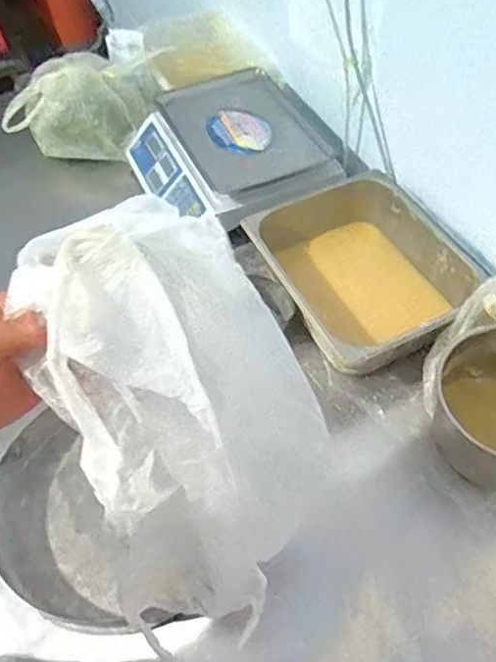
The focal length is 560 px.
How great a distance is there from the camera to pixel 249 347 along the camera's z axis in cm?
45.8

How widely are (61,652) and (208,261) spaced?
529 millimetres

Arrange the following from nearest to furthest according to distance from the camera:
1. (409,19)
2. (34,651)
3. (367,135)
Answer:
1. (34,651)
2. (409,19)
3. (367,135)

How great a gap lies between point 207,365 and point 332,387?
0.37 m

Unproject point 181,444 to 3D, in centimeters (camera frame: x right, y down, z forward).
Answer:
(-5.1, 8.8, 43.2)

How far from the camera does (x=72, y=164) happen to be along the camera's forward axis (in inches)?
45.46

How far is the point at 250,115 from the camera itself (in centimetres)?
108.3

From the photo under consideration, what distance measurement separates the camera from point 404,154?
3.071ft

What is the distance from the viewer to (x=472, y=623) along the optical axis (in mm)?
618

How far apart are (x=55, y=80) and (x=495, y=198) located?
0.87 m

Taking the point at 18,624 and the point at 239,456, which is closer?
the point at 239,456

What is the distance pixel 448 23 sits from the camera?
833 millimetres

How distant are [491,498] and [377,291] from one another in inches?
17.91

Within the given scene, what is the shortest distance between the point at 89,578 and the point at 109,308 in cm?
46.4

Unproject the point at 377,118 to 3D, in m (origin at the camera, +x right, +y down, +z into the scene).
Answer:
(0.221, -0.360, 0.951)

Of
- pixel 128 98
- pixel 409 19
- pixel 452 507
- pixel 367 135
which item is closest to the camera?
pixel 452 507

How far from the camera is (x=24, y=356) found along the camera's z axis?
351mm

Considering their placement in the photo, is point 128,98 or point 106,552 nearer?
point 106,552

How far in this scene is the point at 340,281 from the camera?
3.419ft

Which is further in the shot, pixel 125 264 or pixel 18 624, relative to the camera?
pixel 18 624

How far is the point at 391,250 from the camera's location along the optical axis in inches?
39.80

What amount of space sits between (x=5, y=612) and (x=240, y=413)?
1.348 feet

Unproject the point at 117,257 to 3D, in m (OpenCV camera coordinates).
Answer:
(-0.080, -0.045, 0.344)
